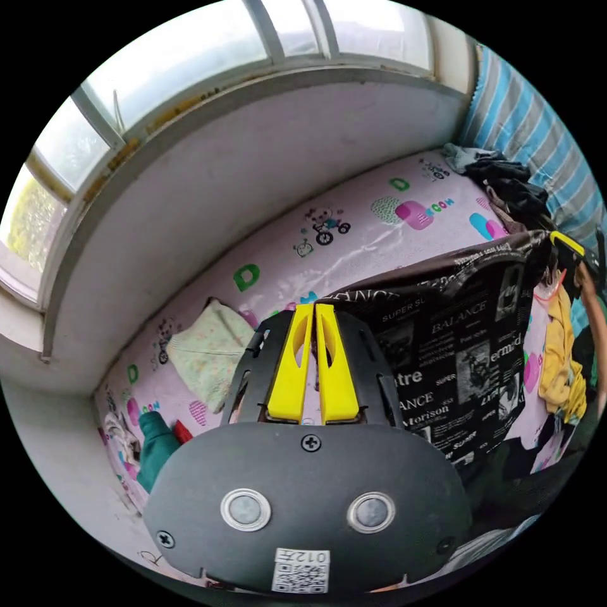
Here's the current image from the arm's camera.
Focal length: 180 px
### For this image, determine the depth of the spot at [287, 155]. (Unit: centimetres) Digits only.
39.3

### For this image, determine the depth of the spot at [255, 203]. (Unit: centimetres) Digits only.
49.2

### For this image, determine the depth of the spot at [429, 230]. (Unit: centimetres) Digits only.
47.2

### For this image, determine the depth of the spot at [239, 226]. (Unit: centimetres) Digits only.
53.9

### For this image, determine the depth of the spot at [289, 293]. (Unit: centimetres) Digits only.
50.1

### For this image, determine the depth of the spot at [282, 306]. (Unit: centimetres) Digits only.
49.4

